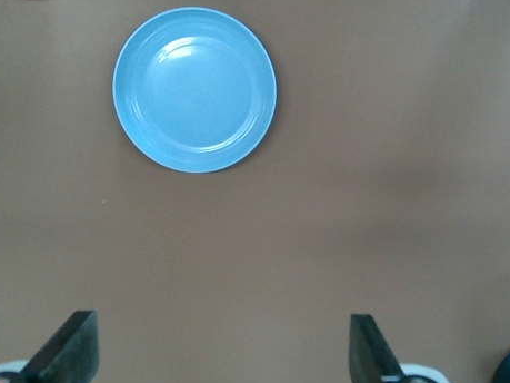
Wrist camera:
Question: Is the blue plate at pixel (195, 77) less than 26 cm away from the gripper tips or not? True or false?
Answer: false

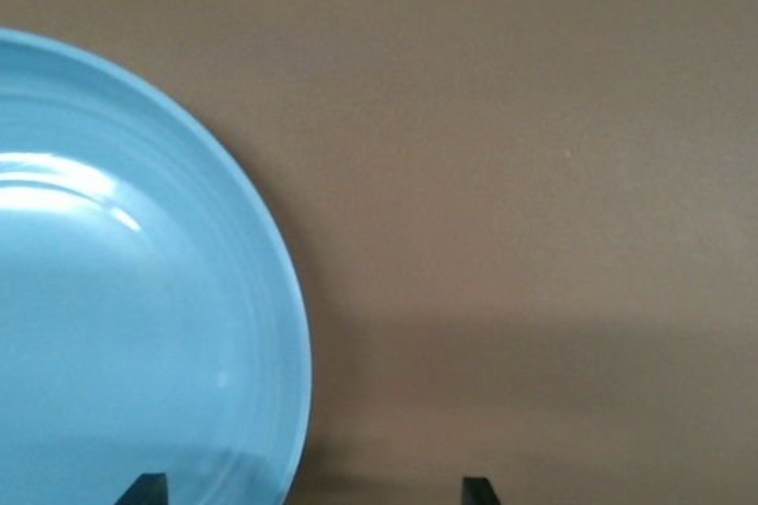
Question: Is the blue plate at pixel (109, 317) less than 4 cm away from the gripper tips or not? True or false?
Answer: false

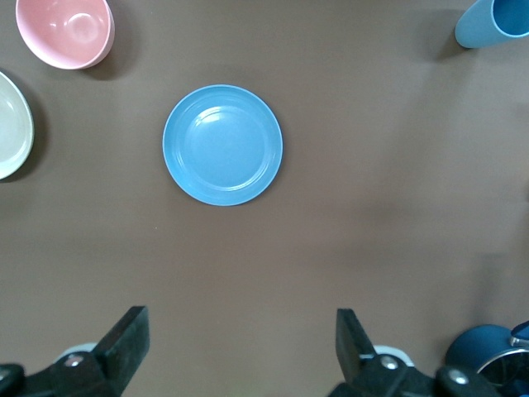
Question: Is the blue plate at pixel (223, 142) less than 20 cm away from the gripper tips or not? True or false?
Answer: false

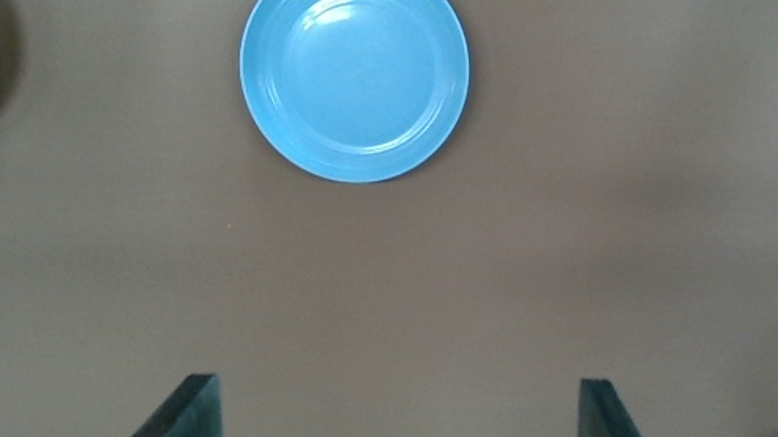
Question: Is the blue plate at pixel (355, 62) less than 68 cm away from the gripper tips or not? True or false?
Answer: true

